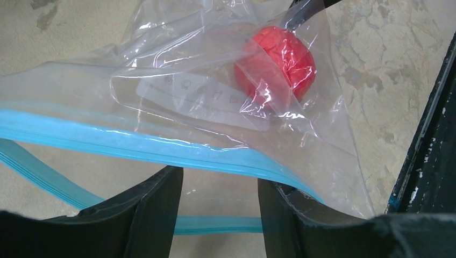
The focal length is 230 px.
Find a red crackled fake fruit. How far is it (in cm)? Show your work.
Location: (276, 70)
Edges: (248, 41), (302, 95)
Size in pixels = √((302 − 248)² + (95 − 41)²) = 76 px
Actual size ≈ 6.3 cm
Depth = focal length × actual size / size in pixels = 230 × 6.3 / 76 = 19.1 cm
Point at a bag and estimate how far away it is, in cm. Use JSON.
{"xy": [205, 100], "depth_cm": 21.1}
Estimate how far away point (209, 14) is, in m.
0.250
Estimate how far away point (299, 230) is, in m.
0.062
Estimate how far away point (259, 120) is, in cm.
21.1
